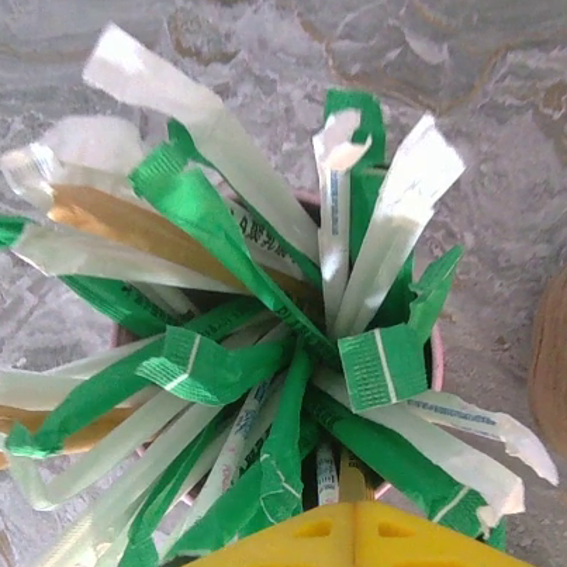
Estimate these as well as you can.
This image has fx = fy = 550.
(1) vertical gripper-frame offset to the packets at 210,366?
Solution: Up by 17mm.
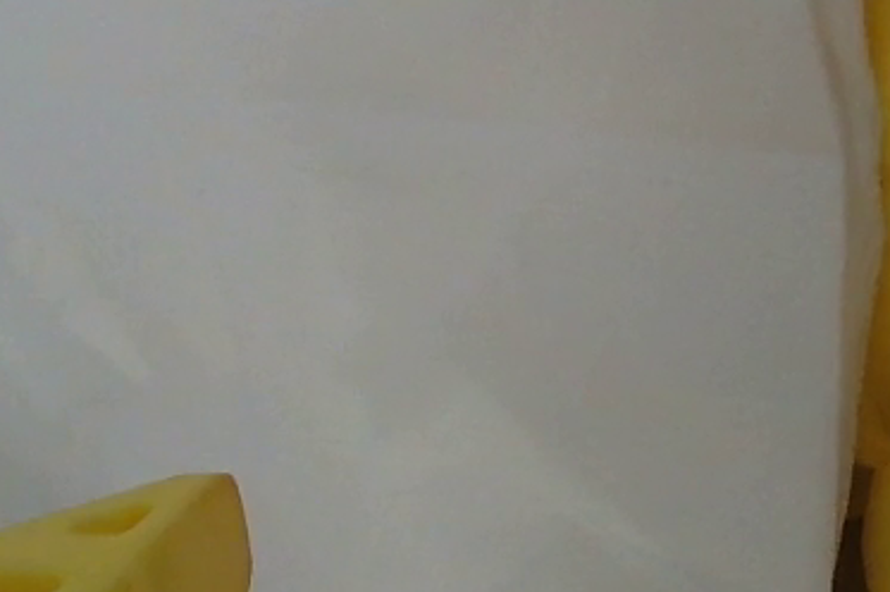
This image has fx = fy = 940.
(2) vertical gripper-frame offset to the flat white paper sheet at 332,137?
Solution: Up by 21mm.
